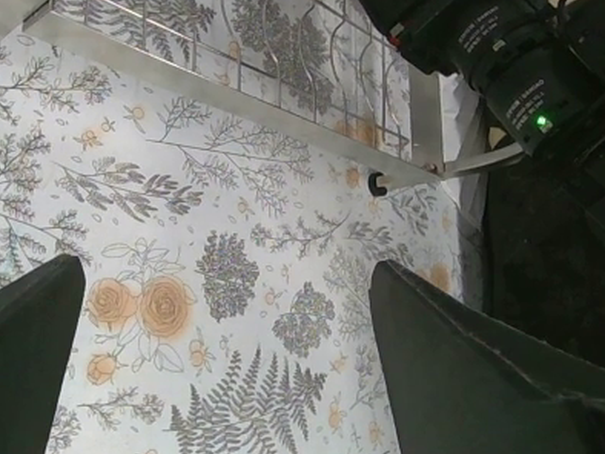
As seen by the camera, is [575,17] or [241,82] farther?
[241,82]

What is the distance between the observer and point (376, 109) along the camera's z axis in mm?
596

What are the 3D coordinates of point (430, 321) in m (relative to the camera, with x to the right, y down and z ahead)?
(0.022, 0.016, 0.107)

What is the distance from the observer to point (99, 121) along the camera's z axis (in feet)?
1.16

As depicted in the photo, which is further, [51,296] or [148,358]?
[148,358]

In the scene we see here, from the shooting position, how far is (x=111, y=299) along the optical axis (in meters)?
0.35

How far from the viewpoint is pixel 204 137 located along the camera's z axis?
421 millimetres

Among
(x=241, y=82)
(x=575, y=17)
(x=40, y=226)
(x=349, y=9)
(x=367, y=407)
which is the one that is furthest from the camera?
(x=349, y=9)

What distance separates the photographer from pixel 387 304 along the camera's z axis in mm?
138

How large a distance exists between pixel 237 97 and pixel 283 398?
0.23m

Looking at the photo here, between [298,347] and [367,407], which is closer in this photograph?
[298,347]

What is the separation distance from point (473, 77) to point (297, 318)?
0.22 m

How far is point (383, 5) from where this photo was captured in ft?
1.36

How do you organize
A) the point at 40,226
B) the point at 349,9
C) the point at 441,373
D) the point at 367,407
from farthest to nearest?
the point at 349,9
the point at 367,407
the point at 40,226
the point at 441,373

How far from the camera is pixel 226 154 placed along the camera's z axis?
43.5cm

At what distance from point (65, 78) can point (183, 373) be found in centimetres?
20.0

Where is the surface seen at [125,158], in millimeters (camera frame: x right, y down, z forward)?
(-112, -43, 366)

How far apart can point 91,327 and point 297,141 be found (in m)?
0.24

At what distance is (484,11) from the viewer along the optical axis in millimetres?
378

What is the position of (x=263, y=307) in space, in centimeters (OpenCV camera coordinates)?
(-3.0, 6.0, 44.8)

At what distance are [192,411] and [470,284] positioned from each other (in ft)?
1.36

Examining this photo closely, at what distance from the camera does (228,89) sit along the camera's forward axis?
339 mm

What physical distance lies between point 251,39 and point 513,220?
36.5 centimetres
